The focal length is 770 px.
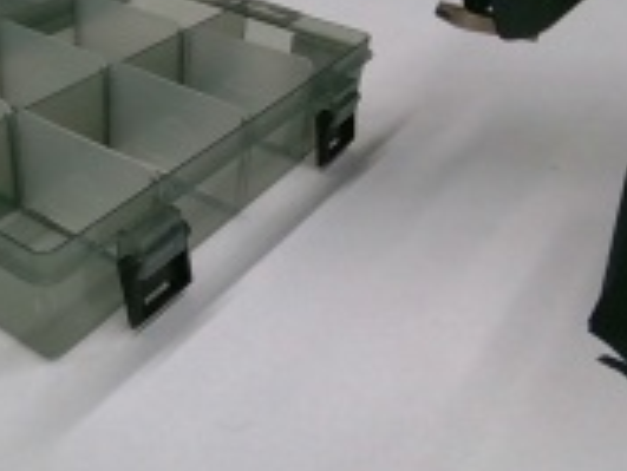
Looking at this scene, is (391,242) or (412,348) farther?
(391,242)

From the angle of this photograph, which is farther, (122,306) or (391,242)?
(391,242)

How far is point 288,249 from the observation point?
0.901ft

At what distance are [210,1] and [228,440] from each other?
0.228m

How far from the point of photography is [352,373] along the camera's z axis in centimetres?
23.1

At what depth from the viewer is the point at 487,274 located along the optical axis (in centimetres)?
27.8

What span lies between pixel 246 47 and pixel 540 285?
144 mm

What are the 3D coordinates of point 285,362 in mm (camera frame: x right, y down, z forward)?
(-9, 38, 231)

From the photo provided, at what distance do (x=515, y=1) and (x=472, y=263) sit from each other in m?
0.101

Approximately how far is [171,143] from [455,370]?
0.129 m

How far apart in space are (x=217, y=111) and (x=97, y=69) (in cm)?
5.6

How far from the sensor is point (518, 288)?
27.4 centimetres

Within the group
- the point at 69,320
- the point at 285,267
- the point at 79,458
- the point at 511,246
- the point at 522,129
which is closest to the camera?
the point at 79,458

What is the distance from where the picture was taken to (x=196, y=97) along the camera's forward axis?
10.67 inches

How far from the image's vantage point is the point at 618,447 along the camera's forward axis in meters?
0.224

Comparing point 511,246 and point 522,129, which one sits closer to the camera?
point 511,246

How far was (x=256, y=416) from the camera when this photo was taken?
21.3cm

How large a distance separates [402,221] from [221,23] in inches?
5.07

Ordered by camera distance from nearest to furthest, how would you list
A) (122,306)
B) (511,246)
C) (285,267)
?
(122,306) → (285,267) → (511,246)

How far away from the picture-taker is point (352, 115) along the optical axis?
12.82 inches

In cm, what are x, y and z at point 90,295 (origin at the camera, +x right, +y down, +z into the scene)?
(-6.5, 1.7, 21.7)

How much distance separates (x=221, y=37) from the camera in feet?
1.024

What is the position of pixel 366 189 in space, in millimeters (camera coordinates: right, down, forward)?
(20, -19, 313)
